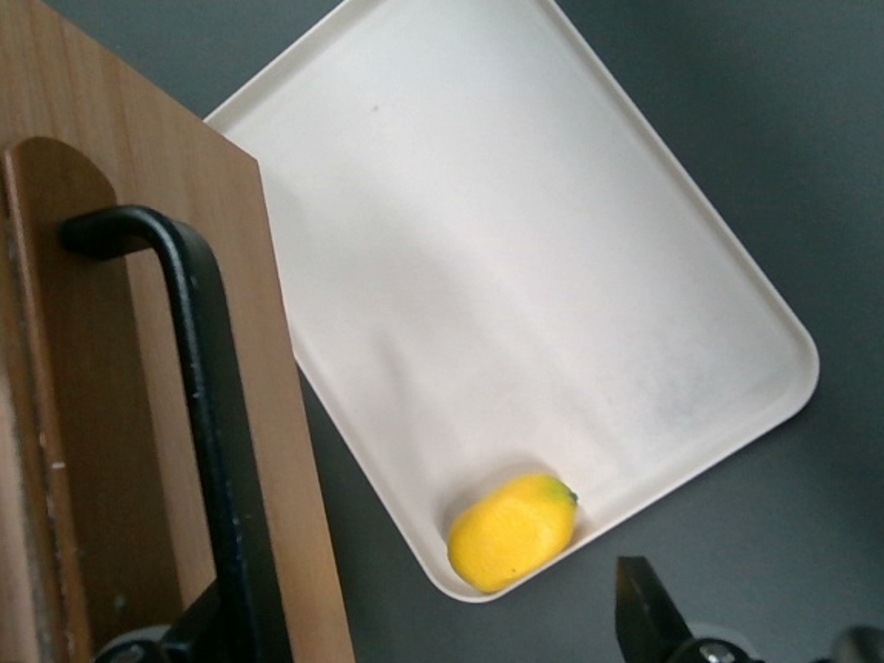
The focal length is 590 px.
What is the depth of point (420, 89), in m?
0.396
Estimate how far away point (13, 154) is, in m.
0.130
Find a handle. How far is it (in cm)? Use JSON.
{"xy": [119, 231], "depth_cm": 13.3}
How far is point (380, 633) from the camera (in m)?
0.396
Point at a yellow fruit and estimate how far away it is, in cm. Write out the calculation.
Location: (521, 523)
Edge pixels: (455, 570), (571, 492)
Size in the image = sqrt((571 - 455)^2 + (570 - 492)^2) = 140 px
True size: about 8.2 cm
Distance from the camera = focal length * true size / size in the image = 590 * 8.2 / 140 = 34.6 cm
